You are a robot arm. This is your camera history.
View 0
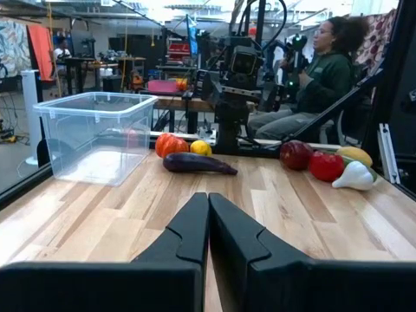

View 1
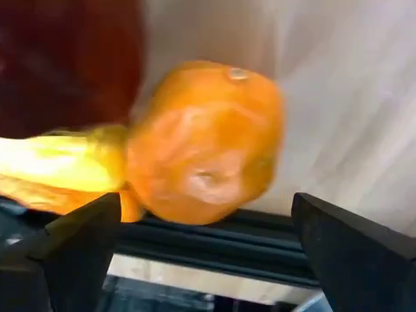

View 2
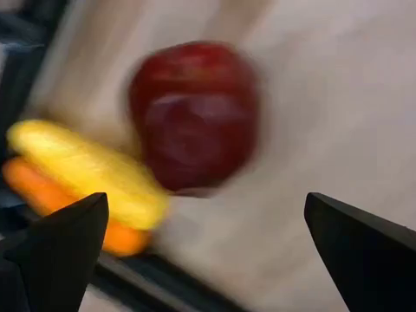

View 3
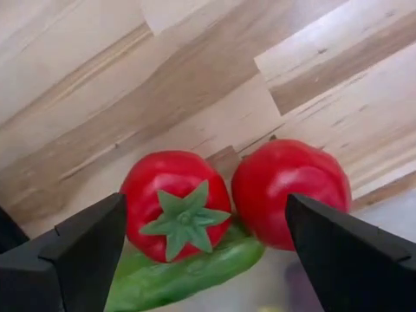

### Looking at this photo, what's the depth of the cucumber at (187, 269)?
0.196 m

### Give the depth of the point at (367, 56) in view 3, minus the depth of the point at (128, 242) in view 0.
-0.184 m

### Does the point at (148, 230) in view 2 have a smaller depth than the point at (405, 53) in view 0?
yes

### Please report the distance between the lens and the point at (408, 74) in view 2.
0.167 m

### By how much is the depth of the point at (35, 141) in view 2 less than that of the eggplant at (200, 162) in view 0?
0.436 m

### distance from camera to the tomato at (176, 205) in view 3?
0.150 m

